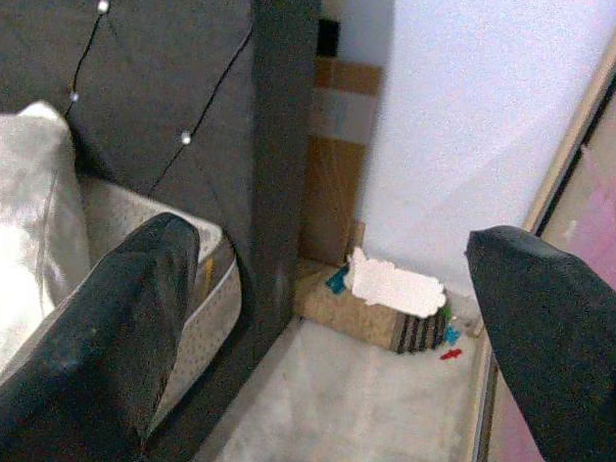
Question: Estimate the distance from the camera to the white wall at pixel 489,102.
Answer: 85.1 cm

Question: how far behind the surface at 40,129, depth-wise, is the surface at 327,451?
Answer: 15.6 cm

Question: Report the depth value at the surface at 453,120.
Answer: 89.2 cm

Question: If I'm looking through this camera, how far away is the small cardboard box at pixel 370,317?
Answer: 103.2 cm

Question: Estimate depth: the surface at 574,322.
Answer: 6.6 cm

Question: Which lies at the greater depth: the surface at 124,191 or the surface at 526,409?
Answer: the surface at 124,191

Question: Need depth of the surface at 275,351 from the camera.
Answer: 102.5 cm

